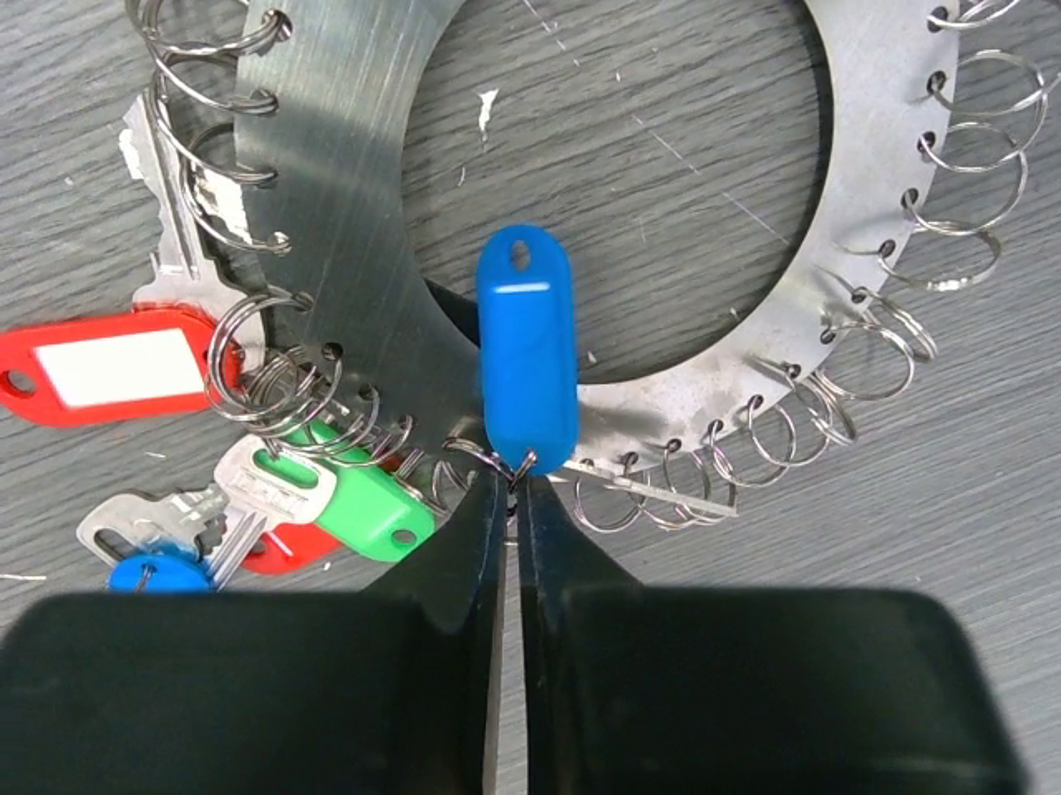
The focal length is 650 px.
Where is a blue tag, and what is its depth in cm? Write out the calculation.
Location: (528, 355)
Edge pixels: (523, 225), (532, 473)
Size in pixels = √((532 - 523)² + (473 - 225)²) = 248 px
Physical size ≈ 4.8 cm
Distance from the camera = focal length · physical size / size in pixels = 650 · 4.8 / 248 = 12.6 cm
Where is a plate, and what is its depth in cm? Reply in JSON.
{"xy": [340, 199], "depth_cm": 11.6}
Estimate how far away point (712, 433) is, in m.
0.163
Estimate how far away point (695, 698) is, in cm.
3.1
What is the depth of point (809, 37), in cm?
12.4
